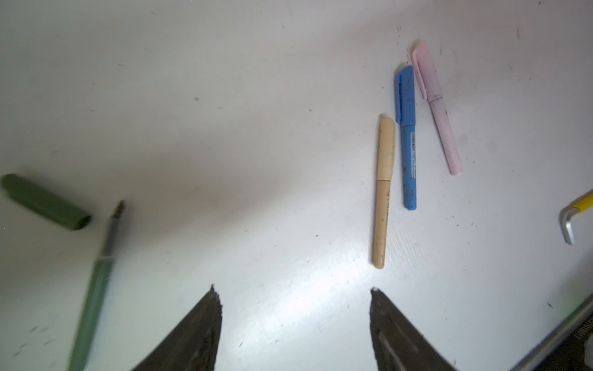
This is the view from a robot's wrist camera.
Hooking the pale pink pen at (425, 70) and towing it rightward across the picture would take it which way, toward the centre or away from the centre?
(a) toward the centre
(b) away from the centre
(b)
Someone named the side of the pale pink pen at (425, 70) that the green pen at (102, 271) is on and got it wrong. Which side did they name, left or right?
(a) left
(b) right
(b)
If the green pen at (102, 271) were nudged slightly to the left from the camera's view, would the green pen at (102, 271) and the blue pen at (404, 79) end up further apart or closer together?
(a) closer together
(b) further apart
(b)
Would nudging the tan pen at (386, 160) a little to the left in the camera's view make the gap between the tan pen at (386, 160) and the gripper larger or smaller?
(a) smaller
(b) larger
(a)
